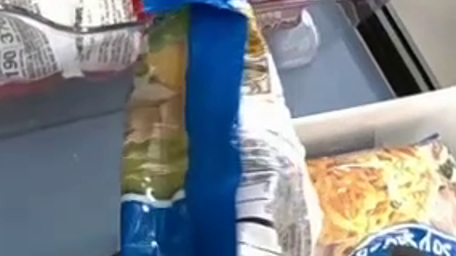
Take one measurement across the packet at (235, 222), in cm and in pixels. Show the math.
True span ~ 3.7 cm
Opposite edges: (122, 222), (319, 222)
Apparent span = 319 - 122 = 197 px
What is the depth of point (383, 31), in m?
0.345
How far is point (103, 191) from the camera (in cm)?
24.4
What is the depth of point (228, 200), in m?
0.088
